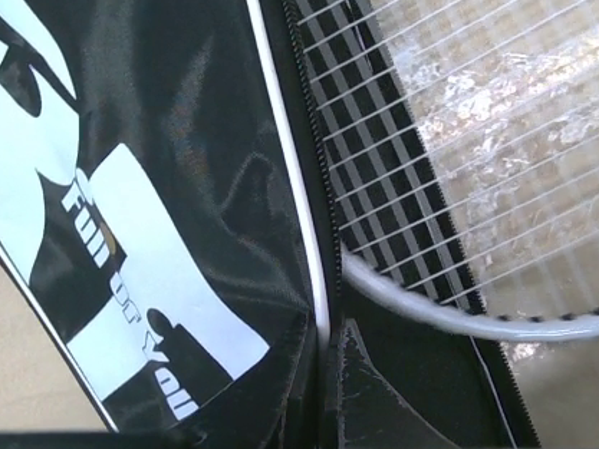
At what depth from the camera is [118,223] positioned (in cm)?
19.6

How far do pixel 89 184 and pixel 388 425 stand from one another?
15.5 cm

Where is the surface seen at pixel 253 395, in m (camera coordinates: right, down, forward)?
(-0.007, 0.028, 0.091)

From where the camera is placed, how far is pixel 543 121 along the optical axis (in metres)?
0.208

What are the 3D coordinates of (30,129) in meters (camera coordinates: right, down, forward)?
(-0.097, -0.034, 0.214)

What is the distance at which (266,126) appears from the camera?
5.94 inches

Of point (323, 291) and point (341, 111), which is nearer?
point (323, 291)

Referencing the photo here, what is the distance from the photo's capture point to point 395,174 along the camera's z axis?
221 mm

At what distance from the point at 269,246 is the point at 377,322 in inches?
2.81

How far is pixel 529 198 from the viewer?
20.9cm

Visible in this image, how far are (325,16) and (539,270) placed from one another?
0.436 feet

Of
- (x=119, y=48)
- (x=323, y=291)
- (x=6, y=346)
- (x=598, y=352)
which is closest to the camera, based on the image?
(x=323, y=291)

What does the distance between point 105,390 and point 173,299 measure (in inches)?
2.46

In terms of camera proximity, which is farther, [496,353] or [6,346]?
[6,346]

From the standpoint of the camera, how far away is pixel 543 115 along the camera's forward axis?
208 mm

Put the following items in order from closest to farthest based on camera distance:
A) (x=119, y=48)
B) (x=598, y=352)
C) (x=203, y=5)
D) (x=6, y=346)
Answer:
(x=203, y=5) < (x=119, y=48) < (x=598, y=352) < (x=6, y=346)

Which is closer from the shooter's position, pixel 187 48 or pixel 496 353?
pixel 187 48

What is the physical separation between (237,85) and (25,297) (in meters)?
0.145

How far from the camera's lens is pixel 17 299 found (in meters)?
0.265

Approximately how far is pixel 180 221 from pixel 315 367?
89 mm

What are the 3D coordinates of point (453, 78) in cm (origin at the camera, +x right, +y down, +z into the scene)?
(6.1, -5.8, 21.7)

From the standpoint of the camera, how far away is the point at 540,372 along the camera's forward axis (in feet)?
0.681

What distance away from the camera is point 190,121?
16.9 cm
